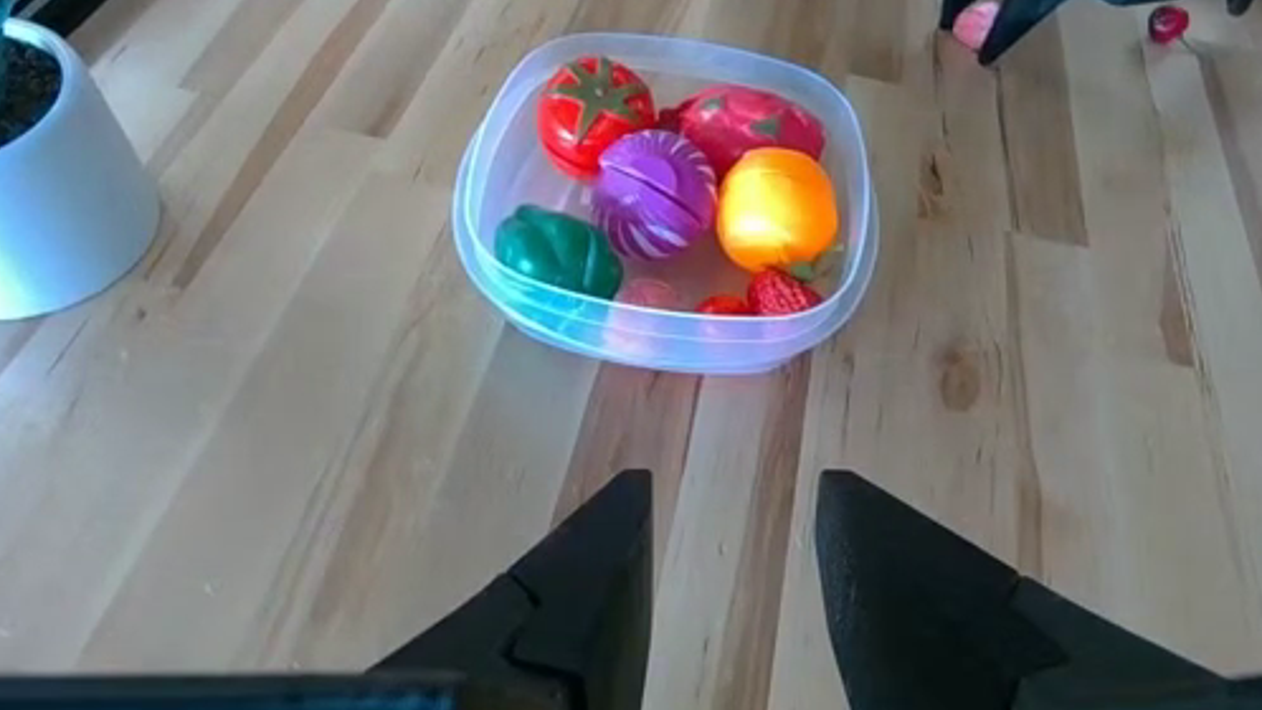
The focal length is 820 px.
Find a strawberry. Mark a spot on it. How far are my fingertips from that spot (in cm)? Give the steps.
Where the fingertips would meet: at (751, 513), depth ~ 11.0 cm
Strawberry: at (779, 295), depth ~ 32.4 cm
Ahead = object depth - fingertip depth = 32.4 - 11.0 = 21.4 cm
Right of the fingertips ~ 3.1 cm
Down from the fingertips ~ -4.8 cm
Straight-line distance = sqrt(ahead**2 + right**2 + down**2) = sqrt(21.4**2 + 3.1**2 + (-4.8)**2) = 22.1 cm
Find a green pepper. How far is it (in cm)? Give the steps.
Location: (553, 247)
Opposite edges: (497, 229), (622, 271)
Span in pixels = sqrt((622 - 497)**2 + (271 - 229)**2) = 132 px
Physical span ~ 5.1 cm
Distance from the camera = focal length * physical span / span in pixels = 820 * 5.1 / 132 = 31.7 cm
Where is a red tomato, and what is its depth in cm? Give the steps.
Location: (599, 97)
Opposite edges: (547, 149), (632, 73)
Span in pixels = sqrt((632 - 547)**2 + (149 - 73)**2) = 114 px
Physical span ~ 5.0 cm
Distance from the camera = focal length * physical span / span in pixels = 820 * 5.0 / 114 = 36.0 cm
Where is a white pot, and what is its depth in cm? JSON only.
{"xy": [6, 234], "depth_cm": 28.8}
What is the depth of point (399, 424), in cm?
30.9
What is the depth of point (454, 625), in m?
0.065
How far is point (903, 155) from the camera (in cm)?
42.4
